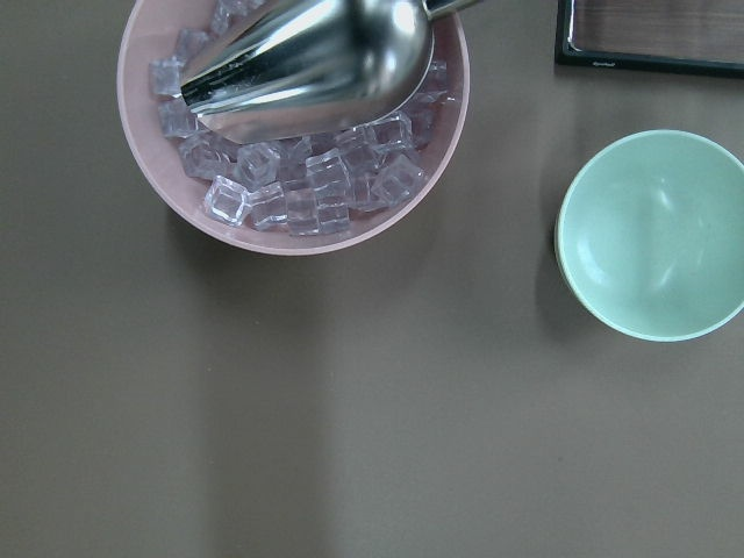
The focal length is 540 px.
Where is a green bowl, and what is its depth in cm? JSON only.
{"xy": [649, 227], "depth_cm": 38.3}
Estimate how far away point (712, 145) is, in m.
0.340
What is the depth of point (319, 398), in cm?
39.3
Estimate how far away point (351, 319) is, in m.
0.394
